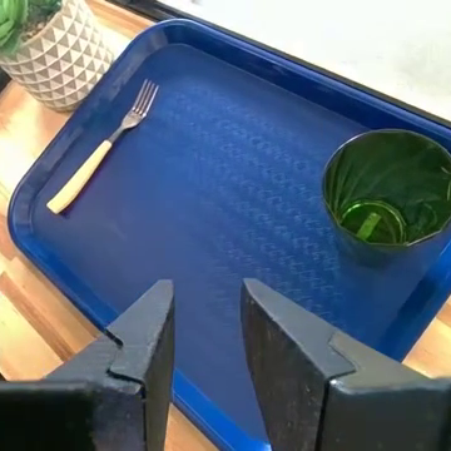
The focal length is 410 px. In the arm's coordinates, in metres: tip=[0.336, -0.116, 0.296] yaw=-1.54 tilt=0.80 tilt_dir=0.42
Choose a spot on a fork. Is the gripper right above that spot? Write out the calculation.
Fork: pixel (60, 201)
Spot straight below the gripper: (303, 357)
Gap right in the image: about -0.265 m
Gap up in the image: about 0.185 m
Image right, in the arm's axes = (cos(yaw), sin(yaw)) = (cos(-1.54), sin(-1.54)) = (0.031, -1.000)
Image up, in the arm's axes = (-sin(yaw), cos(yaw)) = (1.000, 0.031)
Move = gap right * image right + gap up * image up = -0.265 * (0.031, -1.000) + 0.185 * (1.000, 0.031) = (0.177, 0.271) m
Target = tip + move = (0.336, -0.116) + (0.177, 0.271) = (0.513, 0.155) m
Length of the move = sqrt(0.177^2 + 0.271^2) = 0.324 m
Lined up (within 0.02 m)? 0.324 >= 0.02, so no
